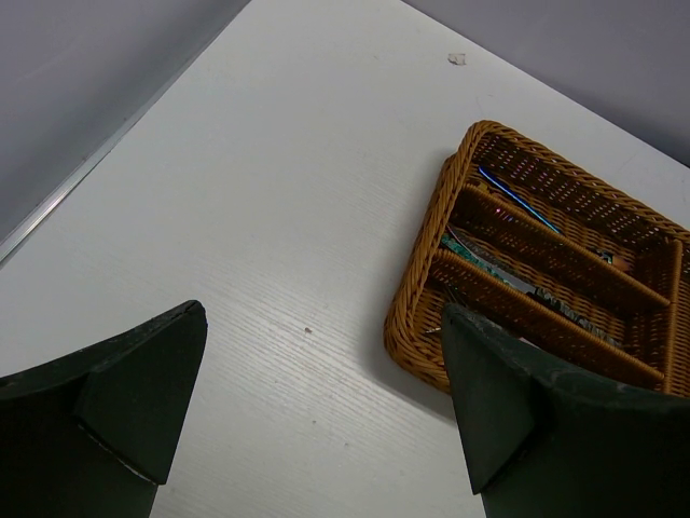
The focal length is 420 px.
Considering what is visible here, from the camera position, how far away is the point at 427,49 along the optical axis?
22.53 inches

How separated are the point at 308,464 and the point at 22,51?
0.40 metres

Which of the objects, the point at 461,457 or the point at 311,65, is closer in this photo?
the point at 461,457

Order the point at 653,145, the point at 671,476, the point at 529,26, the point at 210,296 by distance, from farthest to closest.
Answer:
the point at 653,145, the point at 529,26, the point at 210,296, the point at 671,476

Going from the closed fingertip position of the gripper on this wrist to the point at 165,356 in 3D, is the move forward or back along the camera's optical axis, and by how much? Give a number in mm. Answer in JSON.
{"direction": "back", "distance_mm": 35}

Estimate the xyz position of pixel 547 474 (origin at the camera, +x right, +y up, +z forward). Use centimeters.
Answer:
(3.7, -3.7, 7.4)

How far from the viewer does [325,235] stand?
43.1 centimetres

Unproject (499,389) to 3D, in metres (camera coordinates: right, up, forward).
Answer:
(0.037, -0.028, 0.095)

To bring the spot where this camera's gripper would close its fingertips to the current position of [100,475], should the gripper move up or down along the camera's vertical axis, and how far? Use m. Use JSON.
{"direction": "down", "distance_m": 0.026}

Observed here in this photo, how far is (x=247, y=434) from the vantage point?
13.65 inches

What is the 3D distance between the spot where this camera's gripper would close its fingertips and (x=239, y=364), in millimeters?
240

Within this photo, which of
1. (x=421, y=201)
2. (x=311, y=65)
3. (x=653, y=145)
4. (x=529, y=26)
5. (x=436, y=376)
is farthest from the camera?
(x=653, y=145)

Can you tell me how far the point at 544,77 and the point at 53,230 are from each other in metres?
0.65

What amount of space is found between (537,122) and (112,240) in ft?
1.78

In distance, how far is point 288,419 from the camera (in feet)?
1.18

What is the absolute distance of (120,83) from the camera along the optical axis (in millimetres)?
434

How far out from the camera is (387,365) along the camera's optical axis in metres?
0.40

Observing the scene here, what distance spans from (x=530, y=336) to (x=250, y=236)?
0.978 feet

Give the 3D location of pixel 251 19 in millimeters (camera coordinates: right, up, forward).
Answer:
(-104, 298, 515)

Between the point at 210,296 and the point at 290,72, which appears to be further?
the point at 290,72

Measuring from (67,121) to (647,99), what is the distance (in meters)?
0.72

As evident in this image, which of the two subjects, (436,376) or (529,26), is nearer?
(436,376)

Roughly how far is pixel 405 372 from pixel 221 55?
1.325 feet

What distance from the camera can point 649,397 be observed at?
6.7 centimetres

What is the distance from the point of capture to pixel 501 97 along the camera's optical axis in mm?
575

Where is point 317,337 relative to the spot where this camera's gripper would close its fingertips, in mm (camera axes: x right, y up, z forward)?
(-12, -51, 241)

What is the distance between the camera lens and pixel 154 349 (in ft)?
0.35
